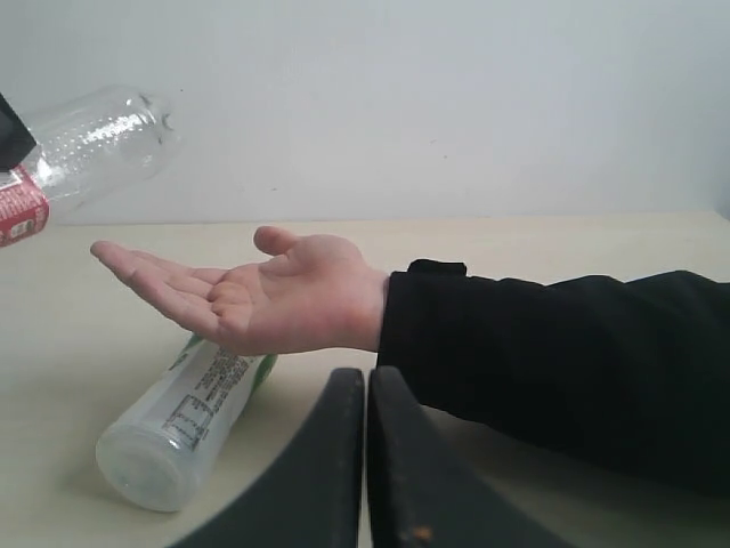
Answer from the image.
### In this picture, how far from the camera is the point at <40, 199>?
The point at <40, 199> sits about 26 centimetres away.

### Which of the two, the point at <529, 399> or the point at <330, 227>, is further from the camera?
The point at <330, 227>, by depth.

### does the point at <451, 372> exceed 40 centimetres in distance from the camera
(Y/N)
N

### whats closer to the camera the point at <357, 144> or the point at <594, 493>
Looks like the point at <594, 493>.

